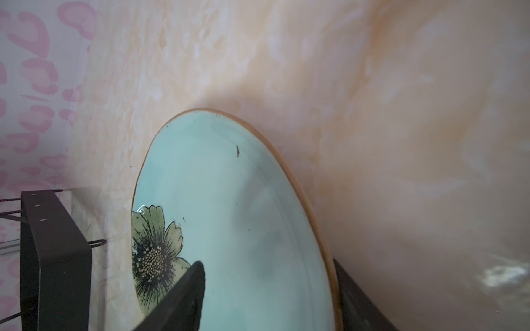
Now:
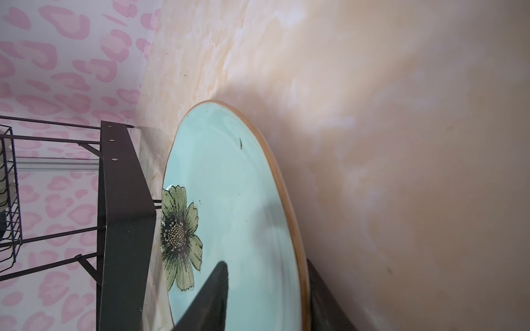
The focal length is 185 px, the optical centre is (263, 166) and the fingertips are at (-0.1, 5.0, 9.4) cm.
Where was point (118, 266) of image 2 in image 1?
[54, 311]
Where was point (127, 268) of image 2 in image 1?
[63, 312]
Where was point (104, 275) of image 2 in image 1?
[39, 324]
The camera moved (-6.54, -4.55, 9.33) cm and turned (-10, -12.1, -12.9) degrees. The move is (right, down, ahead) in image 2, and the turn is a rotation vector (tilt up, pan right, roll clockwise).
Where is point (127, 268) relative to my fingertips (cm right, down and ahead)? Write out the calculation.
Match in image 1: (63, 312)
Lens distortion: small
Corrected for the turn = (63, 312) rotated by (10, 12.1, 12.9) degrees = (128, 215)
Shift in y = 215 - 268 = -53 px
Pixels from centre = 215 - 166 = 49 px
Depth = (focal length · move down - pixels from centre · move ahead) / shift = (185 · (-4.55) - 49 · 9.33) / (-53) = (-841.75 - 457.17) / (-53) = -1298.92 / (-53) = 24.5 cm
Right of the camera ≈ -18.1 cm
Down from the camera ≈ 12.7 cm
From the fingertips = (right, down, depth) - fingertips = (-18.1, 12.7, 24.5) - (-0.1, 5.0, 9.4) = (-18.0, 7.7, 15.1) cm
Would closing now pinch that exact spot? no
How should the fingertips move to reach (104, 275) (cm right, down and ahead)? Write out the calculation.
Match in image 1: (39, 324)
Lens distortion: small
Corrected for the turn = (39, 324) rotated by (10, 12.1, 12.9) degrees = (113, 218)
Shift in y = 218 - 275 = -57 px
Pixels from centre = 218 - 166 = 52 px
Depth = (focal length · move down - pixels from centre · move ahead) / shift = (185 · (-4.55) - 52 · 9.33) / (-57) = (-841.75 - 485.16) / (-57) = -1326.91 / (-57) = 23.3 cm
Right of the camera ≈ -20.0 cm
Down from the camera ≈ 12.9 cm
From the fingertips = (right, down, depth) - fingertips = (-20.0, 12.9, 23.3) - (-0.1, 5.0, 9.4) = (-19.9, 7.9, 13.9) cm
Would closing now pinch that exact spot? no
